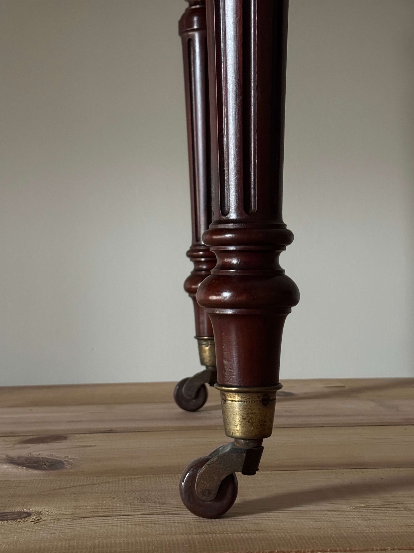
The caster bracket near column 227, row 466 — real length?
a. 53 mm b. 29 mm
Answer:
a.
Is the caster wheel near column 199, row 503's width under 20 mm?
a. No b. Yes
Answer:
a.
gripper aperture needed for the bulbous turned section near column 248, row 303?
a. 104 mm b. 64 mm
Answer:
b.
